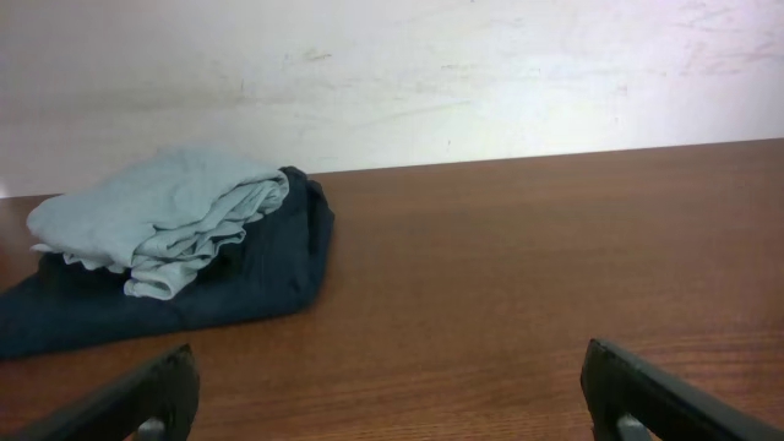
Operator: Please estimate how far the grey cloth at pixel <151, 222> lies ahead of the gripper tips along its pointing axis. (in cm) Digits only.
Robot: 22.2
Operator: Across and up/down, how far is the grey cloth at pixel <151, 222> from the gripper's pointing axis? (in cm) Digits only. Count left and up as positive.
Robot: (20.1, -7.2)
